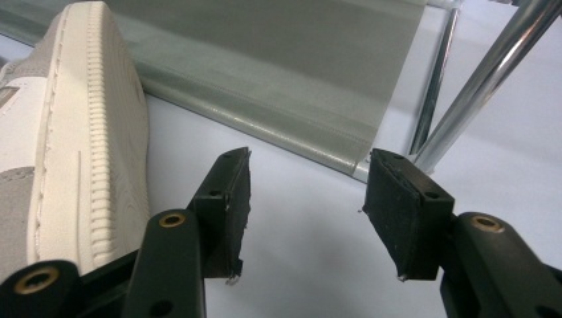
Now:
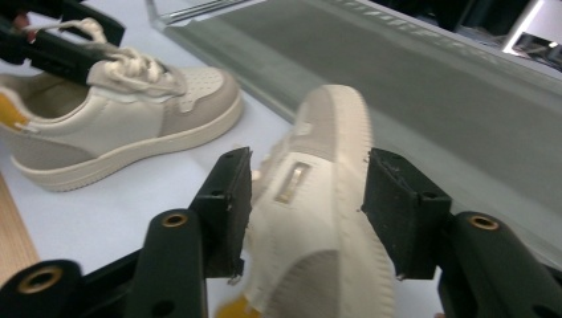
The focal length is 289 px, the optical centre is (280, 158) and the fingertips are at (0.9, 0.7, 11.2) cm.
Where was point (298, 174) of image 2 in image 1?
[3, 98]
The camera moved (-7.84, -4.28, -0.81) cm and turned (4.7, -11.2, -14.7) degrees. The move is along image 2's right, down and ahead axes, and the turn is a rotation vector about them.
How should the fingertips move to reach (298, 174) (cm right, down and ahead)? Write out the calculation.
Match in image 1: (3, 98)
Lens distortion: small
Without the rotation = (3, 98) rotated by (-4.7, 11.2, 14.7) degrees = (115, 78)
Parallax in x = 115 - 298 = -183 px
Pixels from centre = 115 - 280 = -165 px
Depth = (focal length · move right - pixels from centre · move ahead) / parallax = (289 · (-7.84) - (-165) · (-0.81)) / (-183) = (-2265.76 - 133.65) / (-183) = -2399.41 / (-183) = 13.1 cm
Right of the camera = (x - centre x) · depth / focal length = (298 - 280) · 13.1 / 289 = 0.8 cm
Down from the camera = (y - centre y) · depth / focal length = (174 - 158) · 13.1 / 289 = 0.7 cm
From the fingertips = (right, down, depth) - fingertips = (0.8, 0.7, 13.1) - (0.9, 0.7, 11.2) = (-0.1, 0.0, 1.9) cm
Would closing now pinch that exact spot? no
